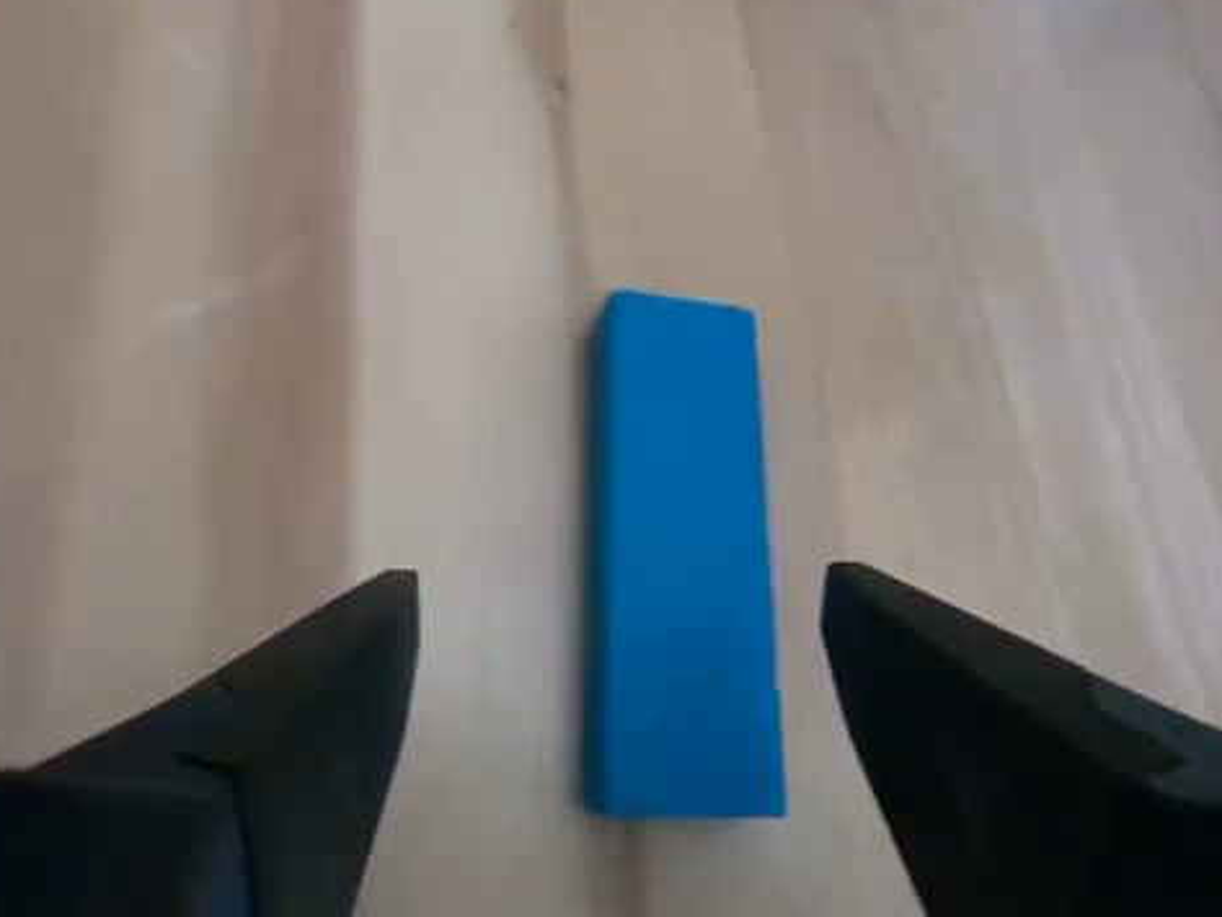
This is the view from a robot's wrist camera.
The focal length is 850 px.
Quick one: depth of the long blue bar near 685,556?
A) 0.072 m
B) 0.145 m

B)

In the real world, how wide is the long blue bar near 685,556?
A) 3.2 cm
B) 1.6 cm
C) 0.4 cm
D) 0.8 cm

A)

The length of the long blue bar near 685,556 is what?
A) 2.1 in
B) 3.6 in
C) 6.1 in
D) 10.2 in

B)

